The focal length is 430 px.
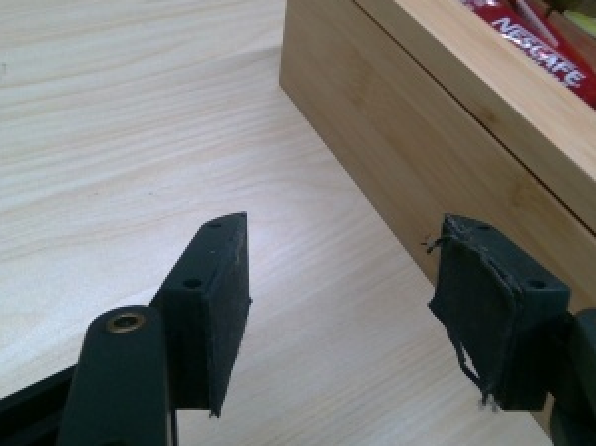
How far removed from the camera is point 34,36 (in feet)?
0.812

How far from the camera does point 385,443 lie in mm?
147

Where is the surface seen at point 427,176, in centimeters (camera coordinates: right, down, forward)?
(4.9, -1.8, 16.2)

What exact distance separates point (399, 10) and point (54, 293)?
0.161 meters

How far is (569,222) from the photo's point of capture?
0.116m

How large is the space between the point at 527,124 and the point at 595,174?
22mm

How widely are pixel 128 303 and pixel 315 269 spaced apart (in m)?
0.075

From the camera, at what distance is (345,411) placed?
0.498 feet

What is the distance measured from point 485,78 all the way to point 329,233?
9.2 cm

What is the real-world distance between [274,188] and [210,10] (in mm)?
150

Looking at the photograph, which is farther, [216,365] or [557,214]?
[557,214]

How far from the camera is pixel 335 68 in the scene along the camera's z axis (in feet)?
0.629

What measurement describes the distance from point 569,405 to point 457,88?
0.098 m

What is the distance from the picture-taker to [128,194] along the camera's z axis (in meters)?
0.194

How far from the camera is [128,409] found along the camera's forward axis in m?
0.053

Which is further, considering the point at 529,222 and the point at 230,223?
the point at 529,222

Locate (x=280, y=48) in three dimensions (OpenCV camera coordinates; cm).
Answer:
(-1.1, -10.7, 26.6)

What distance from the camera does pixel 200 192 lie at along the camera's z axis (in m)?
0.198

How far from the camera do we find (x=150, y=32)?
26.1cm

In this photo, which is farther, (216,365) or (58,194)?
(58,194)

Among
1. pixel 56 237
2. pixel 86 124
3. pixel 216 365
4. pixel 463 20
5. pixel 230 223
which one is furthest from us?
pixel 86 124

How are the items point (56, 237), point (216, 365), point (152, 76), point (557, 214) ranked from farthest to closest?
point (152, 76) → point (56, 237) → point (557, 214) → point (216, 365)

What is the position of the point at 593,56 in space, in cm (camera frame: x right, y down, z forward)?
(11.6, -6.6, 16.7)
